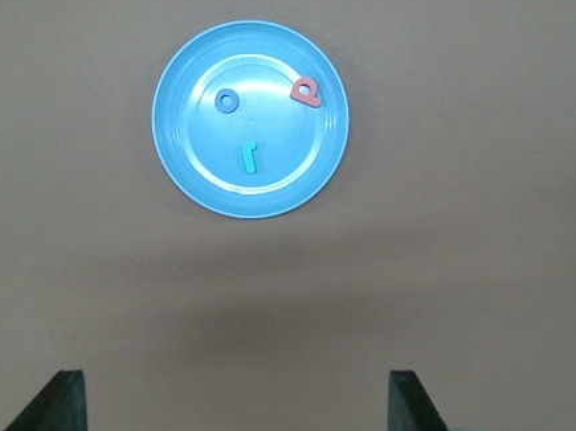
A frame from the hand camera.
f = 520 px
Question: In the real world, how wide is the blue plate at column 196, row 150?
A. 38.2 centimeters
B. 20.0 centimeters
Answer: B. 20.0 centimeters

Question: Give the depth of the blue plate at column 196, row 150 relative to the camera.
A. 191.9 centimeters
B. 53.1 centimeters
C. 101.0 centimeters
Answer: B. 53.1 centimeters

